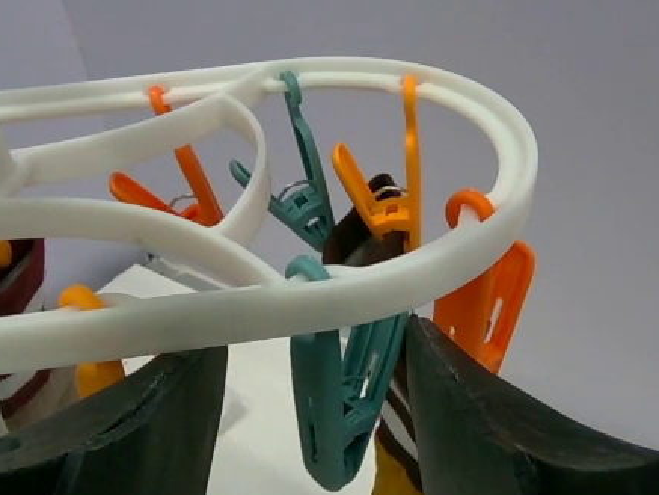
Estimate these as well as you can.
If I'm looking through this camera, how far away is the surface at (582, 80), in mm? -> 375 millimeters
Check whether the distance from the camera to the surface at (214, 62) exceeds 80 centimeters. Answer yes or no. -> no
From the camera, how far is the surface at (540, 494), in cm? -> 4.9 centimeters
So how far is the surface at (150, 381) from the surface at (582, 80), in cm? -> 35.7 centimeters
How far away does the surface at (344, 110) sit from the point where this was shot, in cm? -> 53.3 centimeters
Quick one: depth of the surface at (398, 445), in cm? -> 17.8 centimeters
